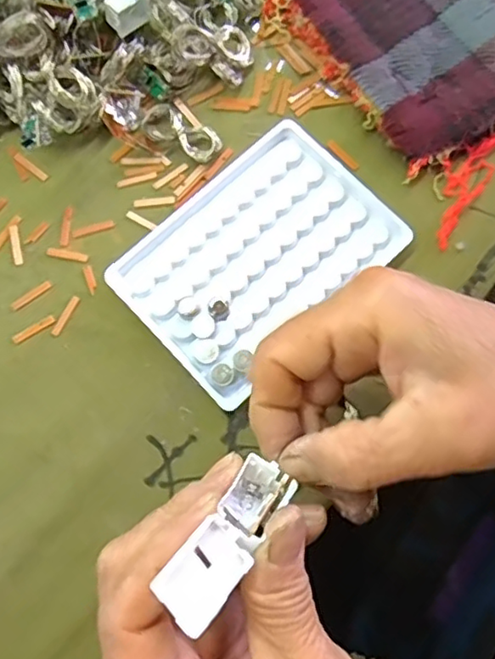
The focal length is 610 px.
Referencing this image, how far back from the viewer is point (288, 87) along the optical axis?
13.06 inches

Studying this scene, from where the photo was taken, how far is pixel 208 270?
30.9cm

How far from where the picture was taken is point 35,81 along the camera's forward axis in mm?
317

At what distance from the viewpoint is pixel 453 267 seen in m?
0.308

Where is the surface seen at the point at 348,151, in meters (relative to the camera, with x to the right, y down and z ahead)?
(0.055, -0.097, 0.325)

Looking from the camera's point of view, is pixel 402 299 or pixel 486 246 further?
pixel 486 246

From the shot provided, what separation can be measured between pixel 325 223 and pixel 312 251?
0.056 ft

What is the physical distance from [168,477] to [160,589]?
12.2 cm

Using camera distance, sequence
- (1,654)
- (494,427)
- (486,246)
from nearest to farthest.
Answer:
(494,427), (1,654), (486,246)

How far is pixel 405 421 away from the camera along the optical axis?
0.187 m

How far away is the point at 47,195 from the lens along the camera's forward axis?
0.323 meters

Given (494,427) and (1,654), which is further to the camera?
(1,654)

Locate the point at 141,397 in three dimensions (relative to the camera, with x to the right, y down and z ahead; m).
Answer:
(-0.051, 0.033, 0.298)

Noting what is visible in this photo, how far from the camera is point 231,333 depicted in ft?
0.984

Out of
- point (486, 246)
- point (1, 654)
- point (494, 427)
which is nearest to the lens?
point (494, 427)

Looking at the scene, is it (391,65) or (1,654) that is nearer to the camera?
(1,654)

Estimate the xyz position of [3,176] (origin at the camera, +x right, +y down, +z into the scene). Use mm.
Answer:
(-130, -82, 326)

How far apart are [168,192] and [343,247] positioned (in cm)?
9.7

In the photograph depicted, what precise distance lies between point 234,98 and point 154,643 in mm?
268

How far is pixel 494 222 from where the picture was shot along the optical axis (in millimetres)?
314

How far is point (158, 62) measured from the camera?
1.040ft

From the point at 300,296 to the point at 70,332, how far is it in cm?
11.6

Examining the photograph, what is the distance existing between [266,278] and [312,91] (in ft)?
0.370
